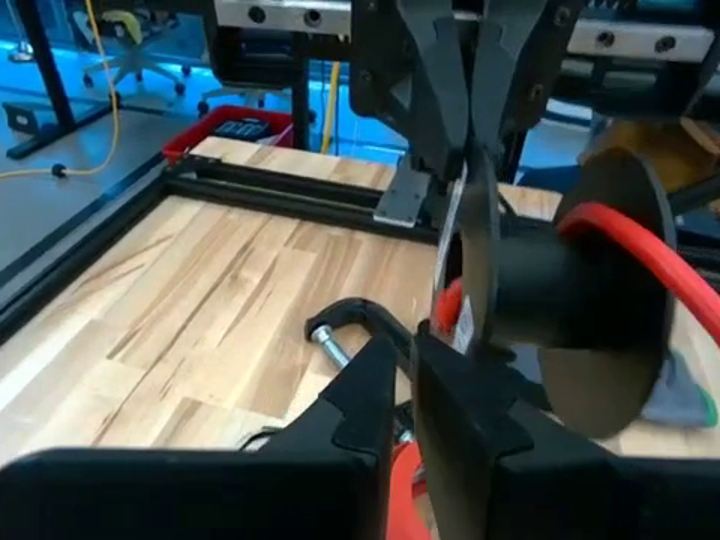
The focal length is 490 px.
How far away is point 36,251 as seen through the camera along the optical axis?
1835mm

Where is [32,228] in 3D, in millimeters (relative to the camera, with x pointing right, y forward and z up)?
(-1353, 1951, 170)

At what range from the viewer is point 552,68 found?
0.537 ft

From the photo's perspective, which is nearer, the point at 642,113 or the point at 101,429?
the point at 642,113

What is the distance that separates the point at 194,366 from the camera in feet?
1.384

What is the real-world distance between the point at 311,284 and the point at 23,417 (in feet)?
0.909

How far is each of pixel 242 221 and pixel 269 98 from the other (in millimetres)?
2446

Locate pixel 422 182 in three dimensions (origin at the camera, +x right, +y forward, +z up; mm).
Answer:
(82, 651, 117)

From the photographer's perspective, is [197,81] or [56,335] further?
[197,81]

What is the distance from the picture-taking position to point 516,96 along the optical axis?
6.69 inches

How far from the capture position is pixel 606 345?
0.335 ft

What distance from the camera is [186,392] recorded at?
40.0 centimetres

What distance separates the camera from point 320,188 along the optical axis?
63.9cm

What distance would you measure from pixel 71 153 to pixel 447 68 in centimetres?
285.9

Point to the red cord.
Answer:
(680,285)

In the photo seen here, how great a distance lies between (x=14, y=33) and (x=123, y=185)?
7.651ft

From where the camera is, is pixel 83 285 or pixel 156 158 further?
pixel 156 158

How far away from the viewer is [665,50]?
170mm

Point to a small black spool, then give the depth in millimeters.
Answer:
(599, 300), 104 millimeters
